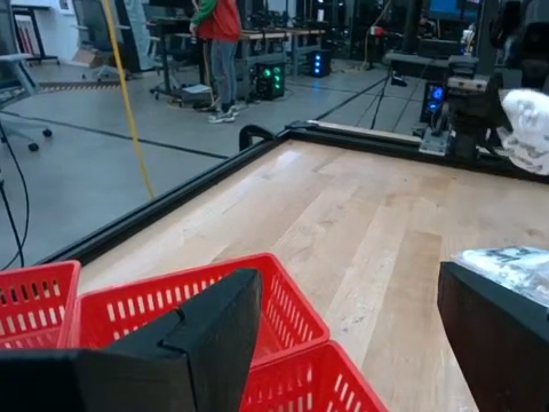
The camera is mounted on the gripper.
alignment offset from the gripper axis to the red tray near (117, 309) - 160mm to the left; 111mm down
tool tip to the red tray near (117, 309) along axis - 140mm
